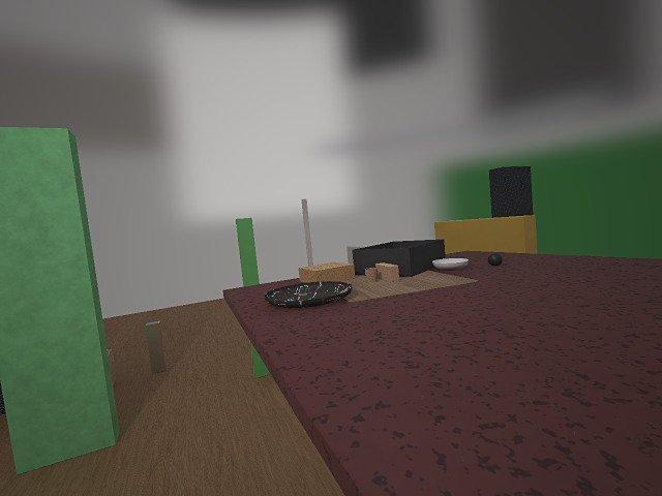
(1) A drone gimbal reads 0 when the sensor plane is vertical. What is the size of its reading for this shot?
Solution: 4 degrees
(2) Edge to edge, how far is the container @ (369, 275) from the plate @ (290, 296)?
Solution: 10 cm
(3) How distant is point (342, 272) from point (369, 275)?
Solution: 10 cm
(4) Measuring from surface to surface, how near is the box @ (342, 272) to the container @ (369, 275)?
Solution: 7 cm
